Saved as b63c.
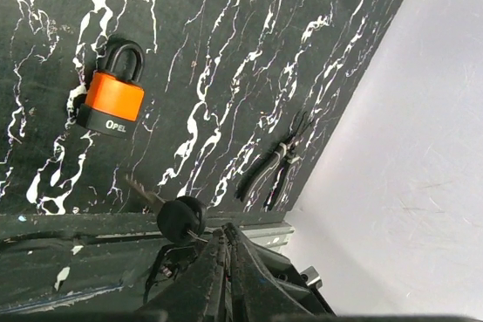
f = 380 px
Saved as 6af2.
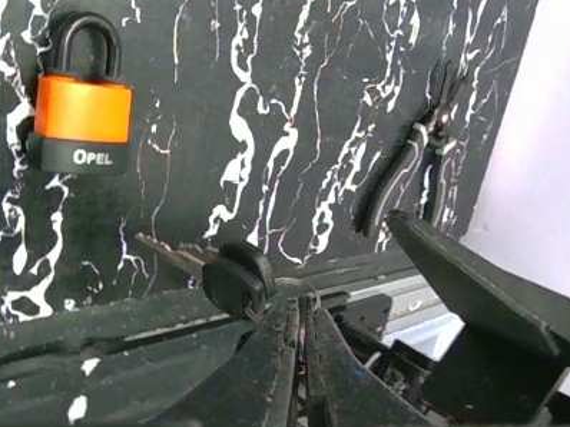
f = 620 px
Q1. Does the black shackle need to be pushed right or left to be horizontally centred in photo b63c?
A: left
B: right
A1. B

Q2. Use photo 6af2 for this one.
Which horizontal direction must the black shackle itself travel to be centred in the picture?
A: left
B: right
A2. B

